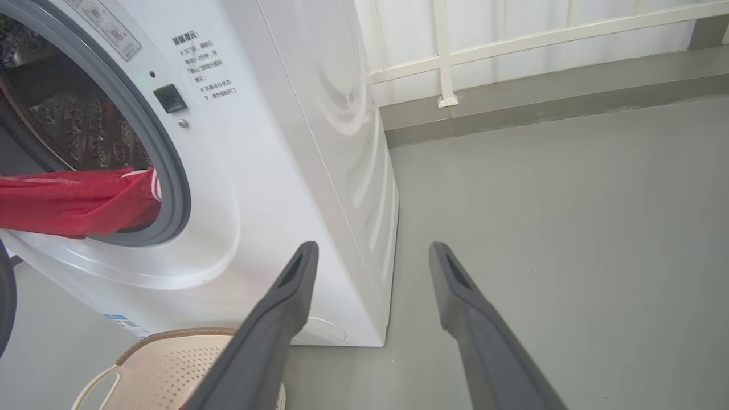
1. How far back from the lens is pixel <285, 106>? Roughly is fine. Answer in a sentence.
The depth of pixel <285, 106> is 231mm.
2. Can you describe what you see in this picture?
A white front-loading washing machine stands on a grey floor with a red piece of fabric hanging out of its opening, a light-coloured basket below it, a white railing behind, and your two dark gripper fingers in front.
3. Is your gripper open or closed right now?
It is open.
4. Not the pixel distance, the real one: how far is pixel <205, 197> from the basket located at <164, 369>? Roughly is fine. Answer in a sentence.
Measured in 3D, the distance from pixel <205, 197> to the basket located at <164, 369> is 382mm.
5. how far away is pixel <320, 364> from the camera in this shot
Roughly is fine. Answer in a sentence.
Pixel <320, 364> sits 463mm from the camera.
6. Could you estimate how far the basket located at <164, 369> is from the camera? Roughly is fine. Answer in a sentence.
Looking through the camera, the basket located at <164, 369> is about 470mm away.
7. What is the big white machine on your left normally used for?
Washing clothes.
